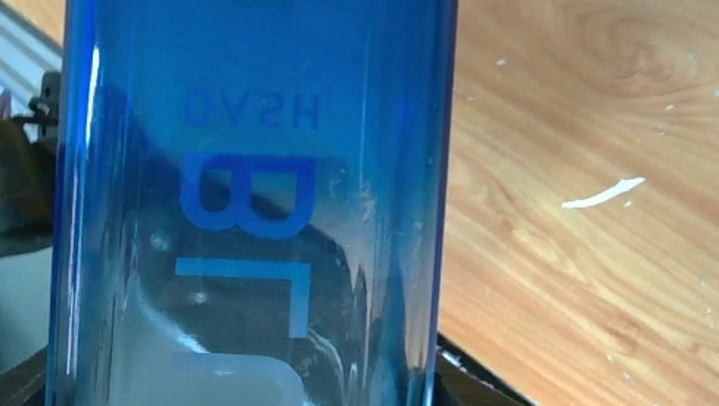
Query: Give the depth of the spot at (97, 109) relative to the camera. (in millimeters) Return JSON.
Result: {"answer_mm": 87}
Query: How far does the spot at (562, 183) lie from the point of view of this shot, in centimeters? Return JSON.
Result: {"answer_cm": 30.0}
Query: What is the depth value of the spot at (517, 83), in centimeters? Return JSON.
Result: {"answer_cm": 30.0}
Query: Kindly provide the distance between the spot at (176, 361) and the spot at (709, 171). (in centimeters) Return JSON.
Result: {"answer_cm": 24.6}
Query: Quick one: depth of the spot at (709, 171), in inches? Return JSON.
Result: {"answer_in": 10.6}
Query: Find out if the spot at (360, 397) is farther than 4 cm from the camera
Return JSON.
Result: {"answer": true}
